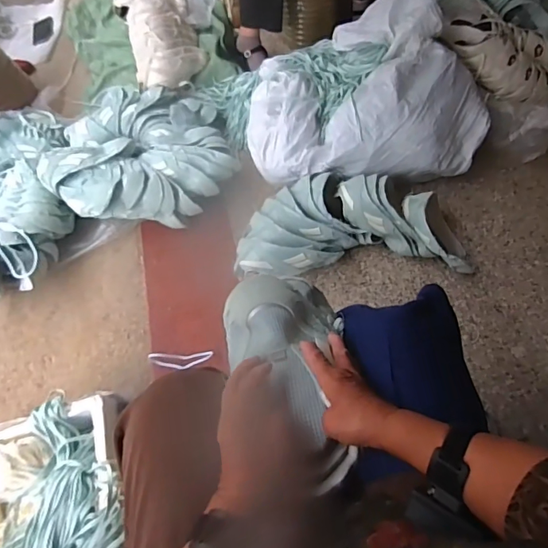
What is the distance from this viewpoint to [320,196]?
1009mm

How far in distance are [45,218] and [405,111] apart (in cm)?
87.5

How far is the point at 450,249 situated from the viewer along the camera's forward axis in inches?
41.58

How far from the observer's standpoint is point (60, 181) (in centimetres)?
111.1

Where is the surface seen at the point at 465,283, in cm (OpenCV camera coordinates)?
(45.8, 2.2, 102.0)

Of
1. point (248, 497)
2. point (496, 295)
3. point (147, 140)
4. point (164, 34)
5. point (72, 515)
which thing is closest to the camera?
point (248, 497)

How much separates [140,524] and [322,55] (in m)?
1.162

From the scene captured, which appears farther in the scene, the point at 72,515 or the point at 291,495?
the point at 72,515

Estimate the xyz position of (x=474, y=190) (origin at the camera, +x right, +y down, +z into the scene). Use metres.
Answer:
(0.538, -0.225, 1.124)

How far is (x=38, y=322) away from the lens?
1.196m

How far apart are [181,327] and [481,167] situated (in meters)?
0.848

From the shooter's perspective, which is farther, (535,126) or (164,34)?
(164,34)

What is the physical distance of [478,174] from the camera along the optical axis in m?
1.124

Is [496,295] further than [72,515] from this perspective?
Yes

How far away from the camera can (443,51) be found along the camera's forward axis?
104.9cm

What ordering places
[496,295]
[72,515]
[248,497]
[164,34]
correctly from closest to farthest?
[248,497], [72,515], [496,295], [164,34]

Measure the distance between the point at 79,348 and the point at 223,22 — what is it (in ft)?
3.630

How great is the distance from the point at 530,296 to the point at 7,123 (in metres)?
1.380

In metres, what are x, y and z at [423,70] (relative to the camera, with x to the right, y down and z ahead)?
(0.369, -0.501, 1.026)

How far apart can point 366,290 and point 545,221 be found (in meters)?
0.517

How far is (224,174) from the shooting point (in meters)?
1.124

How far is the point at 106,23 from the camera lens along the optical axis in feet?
5.341

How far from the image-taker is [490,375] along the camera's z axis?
0.923 metres
